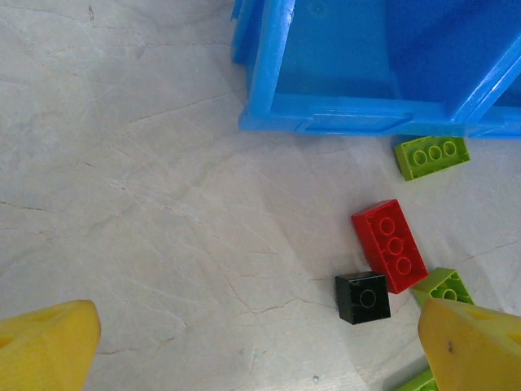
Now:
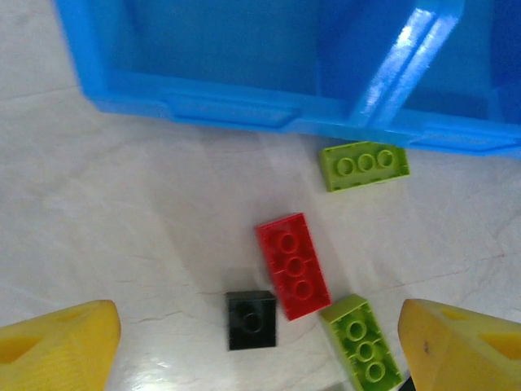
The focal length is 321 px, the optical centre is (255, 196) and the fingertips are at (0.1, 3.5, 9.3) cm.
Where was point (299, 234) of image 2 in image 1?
[396, 217]
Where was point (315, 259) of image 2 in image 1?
[411, 238]
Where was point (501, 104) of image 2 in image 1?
out of view
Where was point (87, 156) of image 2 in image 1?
[205, 166]
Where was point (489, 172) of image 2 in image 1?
out of view
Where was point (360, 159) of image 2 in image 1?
[429, 151]
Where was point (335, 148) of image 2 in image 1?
[410, 143]
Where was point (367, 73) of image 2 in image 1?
[472, 78]
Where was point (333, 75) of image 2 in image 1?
[417, 81]
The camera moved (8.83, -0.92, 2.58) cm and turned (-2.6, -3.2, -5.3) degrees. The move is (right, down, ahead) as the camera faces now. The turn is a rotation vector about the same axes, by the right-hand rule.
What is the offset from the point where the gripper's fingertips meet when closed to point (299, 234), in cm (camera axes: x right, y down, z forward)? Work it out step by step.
Match in image 1: (396, 217)
Lens distortion: small
With the camera's turn undone = (396, 217) rotated by (2.6, 3.2, 5.3) degrees = (416, 217)
Disparity in x = 416 − 299 = 117 px
Pixels from centre = 416 − 255 = 161 px
Depth = (focal length × move right − pixels from centre × move ahead) / disparity = (321 × 8.83 − 161 × 2.58) / 117 = (2834.43 − 415.38) / 117 = 2419.05 / 117 = 20.7 cm
Right of the camera = (x − centre x) × depth / focal length = (299 − 255) × 20.7 / 321 = 2.8 cm
Down from the camera = (y − centre y) × depth / focal length = (234 − 196) × 20.7 / 321 = 2.5 cm
Offset = (right, down, depth) − fingertips = (2.8, 2.5, 20.7) − (0.1, 3.5, 9.3) = (2.7, -1.0, 11.4) cm
Between the fingers? no
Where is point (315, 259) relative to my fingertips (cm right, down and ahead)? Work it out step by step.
Match in image 1: (411, 238)
Lens distortion: small
With the camera's turn undone = (411, 238) rotated by (2.6, 3.2, 5.3) degrees = (429, 240)
Disparity in x = 429 − 315 = 114 px
Pixels from centre = 429 − 255 = 174 px
Depth = (focal length × move right − pixels from centre × move ahead) / disparity = (321 × 8.83 − 174 × 2.58) / 114 = (2834.43 − 448.92) / 114 = 2385.51 / 114 = 20.9 cm
Right of the camera = (x − centre x) × depth / focal length = (315 − 255) × 20.9 / 321 = 3.9 cm
Down from the camera = (y − centre y) × depth / focal length = (259 − 196) × 20.9 / 321 = 4.1 cm
Offset = (right, down, depth) − fingertips = (3.9, 4.1, 20.9) − (0.1, 3.5, 9.3) = (3.8, 0.6, 11.6) cm
Between the fingers? no
